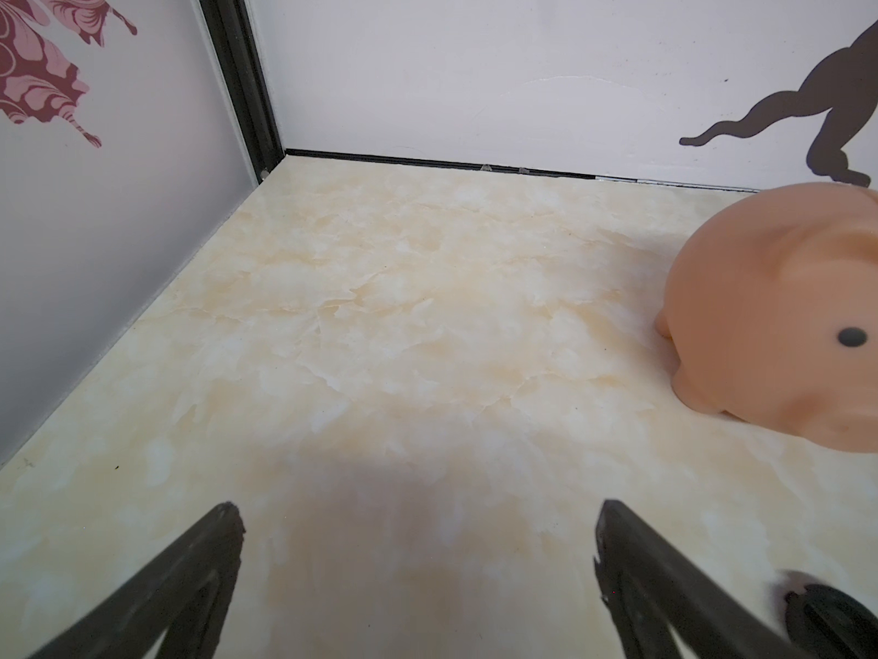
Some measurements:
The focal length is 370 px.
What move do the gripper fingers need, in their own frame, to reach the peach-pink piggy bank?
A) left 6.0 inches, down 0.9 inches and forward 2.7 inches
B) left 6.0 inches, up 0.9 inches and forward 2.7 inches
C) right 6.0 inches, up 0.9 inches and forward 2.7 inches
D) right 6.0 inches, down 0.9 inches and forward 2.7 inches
C) right 6.0 inches, up 0.9 inches and forward 2.7 inches
